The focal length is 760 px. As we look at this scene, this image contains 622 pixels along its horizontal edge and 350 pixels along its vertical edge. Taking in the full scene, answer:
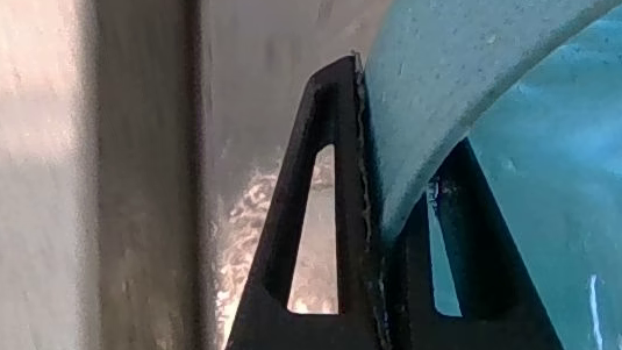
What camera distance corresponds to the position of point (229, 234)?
1.446 ft

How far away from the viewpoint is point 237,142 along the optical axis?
44.4cm

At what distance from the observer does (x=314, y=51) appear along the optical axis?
44.7 centimetres

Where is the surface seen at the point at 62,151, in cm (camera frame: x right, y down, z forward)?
(-7.6, -0.7, 22.9)

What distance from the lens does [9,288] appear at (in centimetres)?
22.6

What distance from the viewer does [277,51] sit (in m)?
0.45

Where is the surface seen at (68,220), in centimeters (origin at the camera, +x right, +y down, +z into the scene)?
(-7.4, 1.4, 22.9)

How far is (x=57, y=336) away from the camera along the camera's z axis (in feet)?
0.74

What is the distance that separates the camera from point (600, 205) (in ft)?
0.55

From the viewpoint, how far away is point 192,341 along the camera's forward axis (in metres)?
0.42

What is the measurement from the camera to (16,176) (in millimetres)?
228

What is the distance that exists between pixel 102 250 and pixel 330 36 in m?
0.25

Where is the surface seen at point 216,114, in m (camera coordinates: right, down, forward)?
(-0.056, -0.036, 0.444)
